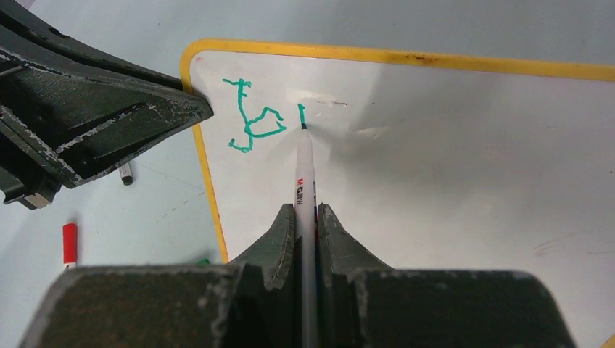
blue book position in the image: Not visible
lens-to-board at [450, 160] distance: 17 centimeters
